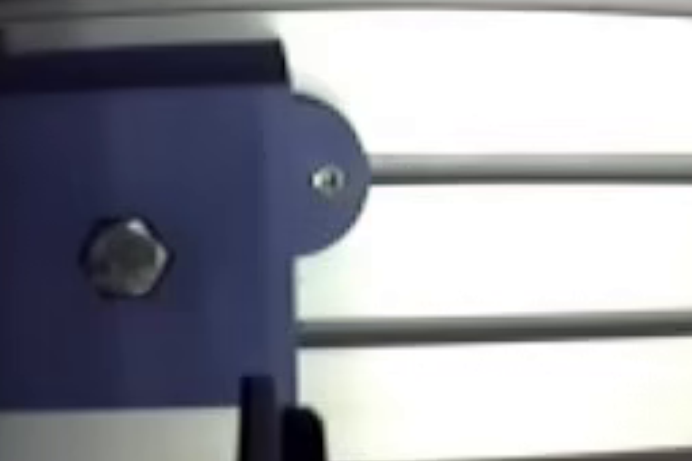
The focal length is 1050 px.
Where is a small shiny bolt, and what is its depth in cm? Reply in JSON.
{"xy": [123, 253], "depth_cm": 22.1}
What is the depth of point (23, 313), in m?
0.229
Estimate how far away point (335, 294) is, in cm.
30.4
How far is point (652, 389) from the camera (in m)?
0.318
